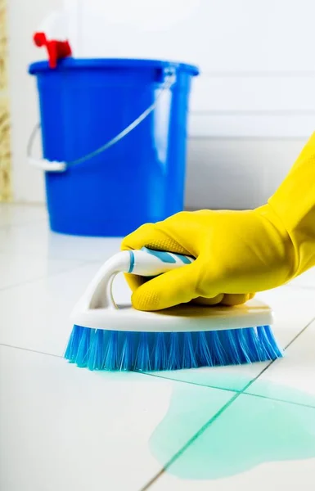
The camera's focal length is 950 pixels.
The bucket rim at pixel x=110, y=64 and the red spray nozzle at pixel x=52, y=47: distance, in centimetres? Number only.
9
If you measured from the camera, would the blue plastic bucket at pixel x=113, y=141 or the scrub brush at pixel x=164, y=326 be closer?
scrub brush
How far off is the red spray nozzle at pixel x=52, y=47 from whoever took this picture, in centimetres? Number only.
132
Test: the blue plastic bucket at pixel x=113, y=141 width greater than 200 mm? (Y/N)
Y
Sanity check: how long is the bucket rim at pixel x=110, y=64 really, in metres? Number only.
0.23
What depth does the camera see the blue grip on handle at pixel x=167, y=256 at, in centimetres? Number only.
80
